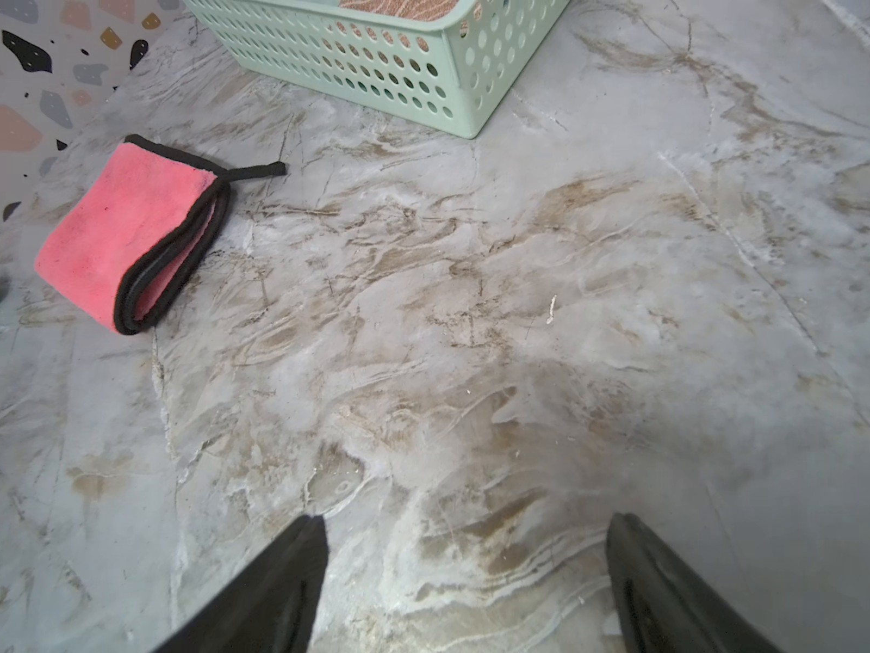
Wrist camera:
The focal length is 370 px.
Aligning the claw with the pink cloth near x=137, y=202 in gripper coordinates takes 29 cm to the left and 3 cm up.
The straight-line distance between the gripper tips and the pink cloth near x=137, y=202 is 40 cm.
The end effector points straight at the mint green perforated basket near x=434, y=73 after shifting 2 cm to the left and 12 cm up.
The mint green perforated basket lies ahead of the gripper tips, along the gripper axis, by 22 cm.
